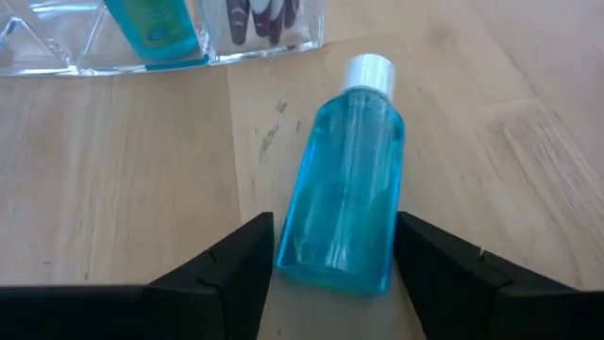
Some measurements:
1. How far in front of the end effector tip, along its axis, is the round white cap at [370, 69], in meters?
0.010 m
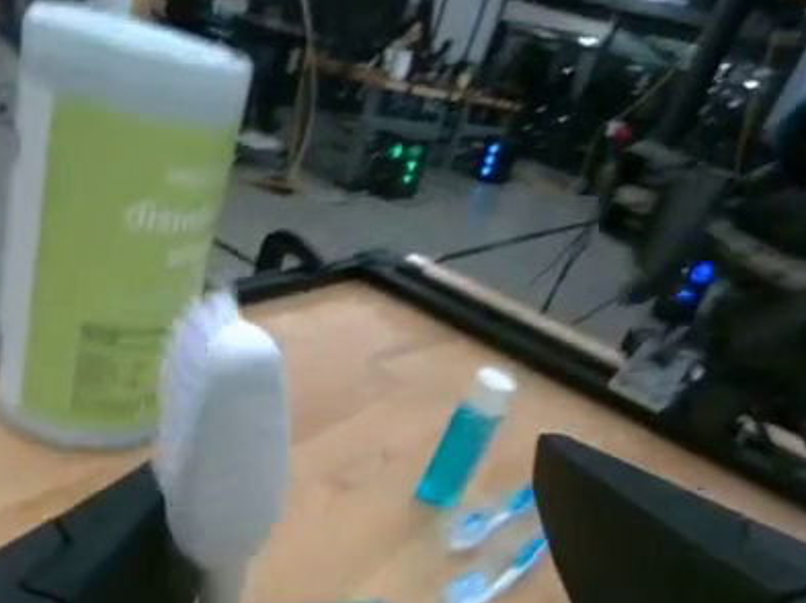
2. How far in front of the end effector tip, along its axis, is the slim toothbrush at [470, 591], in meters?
0.185 m
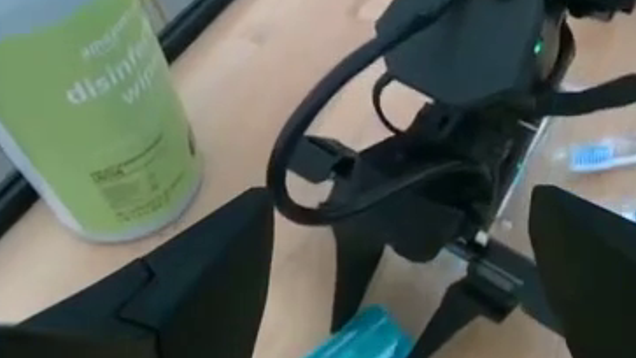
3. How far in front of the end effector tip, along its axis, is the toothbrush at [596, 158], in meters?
0.269 m
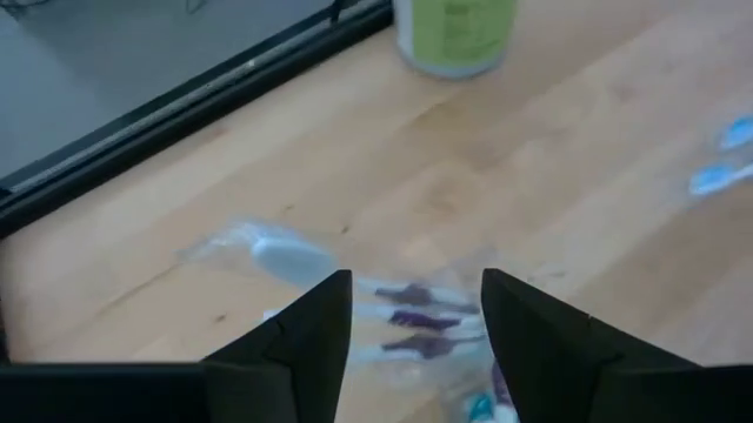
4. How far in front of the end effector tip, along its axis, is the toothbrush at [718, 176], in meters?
0.179 m
